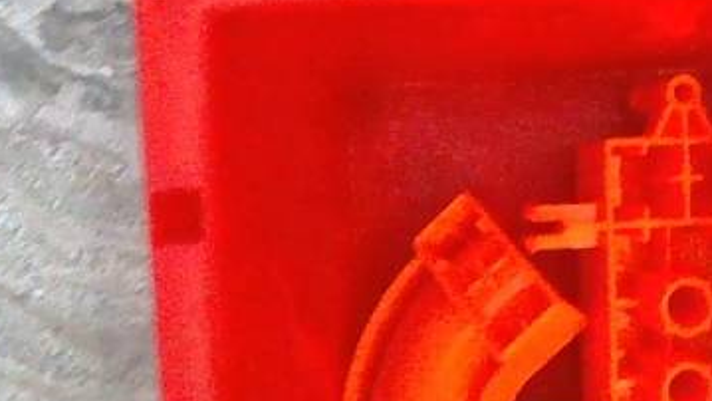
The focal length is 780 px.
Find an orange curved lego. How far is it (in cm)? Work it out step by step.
Location: (467, 322)
Opposite edges: (389, 290), (514, 398)
Size in the image = sqrt((514 - 389)**2 + (398 - 290)**2) = 165 px
Real size ~ 3.3 cm
Distance from the camera = focal length * real size / size in the image = 780 * 3.3 / 165 = 15.6 cm
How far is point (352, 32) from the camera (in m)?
0.116
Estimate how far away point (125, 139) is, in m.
0.178
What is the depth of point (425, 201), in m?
0.172
